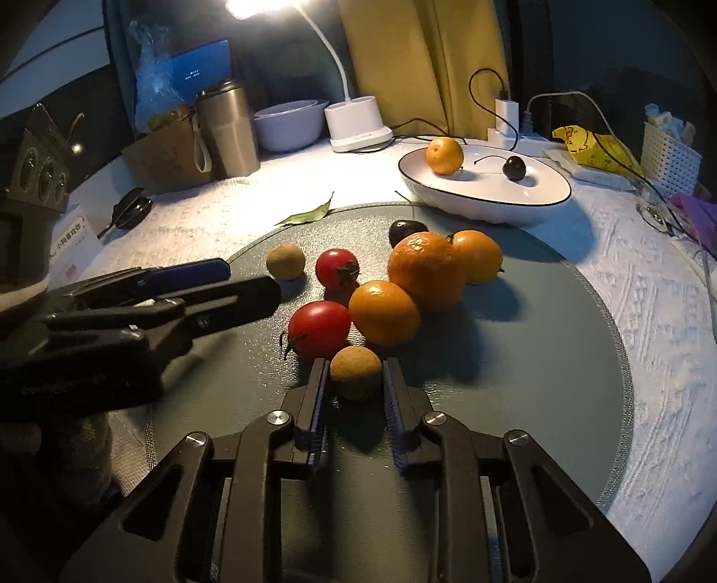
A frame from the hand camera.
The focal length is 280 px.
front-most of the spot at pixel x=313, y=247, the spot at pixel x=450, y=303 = spot at pixel x=450, y=303
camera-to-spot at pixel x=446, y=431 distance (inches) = 2.8
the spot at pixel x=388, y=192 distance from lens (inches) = 10.9
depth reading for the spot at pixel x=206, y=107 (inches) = 11.5
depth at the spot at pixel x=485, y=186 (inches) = 9.8
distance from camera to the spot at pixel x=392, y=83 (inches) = 14.6
